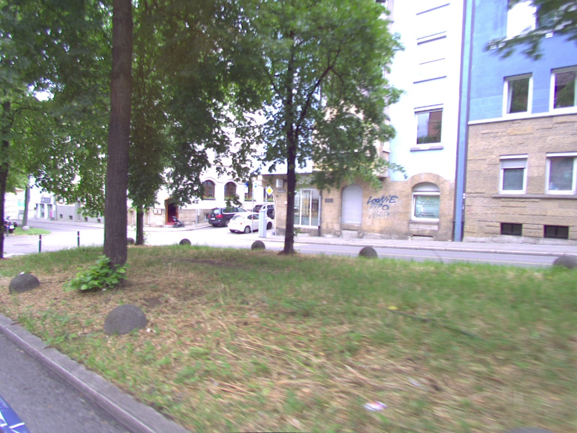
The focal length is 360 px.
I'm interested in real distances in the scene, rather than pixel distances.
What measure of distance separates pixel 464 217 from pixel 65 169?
16248mm

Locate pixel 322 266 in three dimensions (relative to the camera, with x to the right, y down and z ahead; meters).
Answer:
(0.69, 0.99, 7.31)

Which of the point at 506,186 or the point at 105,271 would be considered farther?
the point at 506,186

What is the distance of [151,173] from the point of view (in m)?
9.02

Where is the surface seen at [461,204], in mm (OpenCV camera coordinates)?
(7846, -544, 16726)

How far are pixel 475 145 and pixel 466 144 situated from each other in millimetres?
393

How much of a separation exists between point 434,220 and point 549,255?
5500mm

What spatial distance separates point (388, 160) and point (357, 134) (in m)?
0.91

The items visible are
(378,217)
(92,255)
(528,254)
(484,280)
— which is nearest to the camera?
(484,280)

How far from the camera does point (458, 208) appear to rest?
1679 centimetres

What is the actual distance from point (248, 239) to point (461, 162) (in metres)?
12.2

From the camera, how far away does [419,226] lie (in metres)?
17.9

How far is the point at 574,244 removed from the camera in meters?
14.3

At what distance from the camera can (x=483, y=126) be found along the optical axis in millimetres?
16145

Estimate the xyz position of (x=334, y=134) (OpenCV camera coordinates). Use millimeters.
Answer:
(907, -1590, 7207)

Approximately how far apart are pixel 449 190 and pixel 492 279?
12.2 m

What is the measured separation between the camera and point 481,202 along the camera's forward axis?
16.2 metres

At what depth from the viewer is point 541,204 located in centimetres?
1489

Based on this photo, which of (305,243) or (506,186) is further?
(305,243)

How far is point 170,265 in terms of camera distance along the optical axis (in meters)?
8.08

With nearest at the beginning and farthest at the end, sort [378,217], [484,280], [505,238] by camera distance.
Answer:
[484,280] < [505,238] < [378,217]

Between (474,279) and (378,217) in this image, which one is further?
(378,217)

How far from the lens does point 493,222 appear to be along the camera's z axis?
52.4 ft
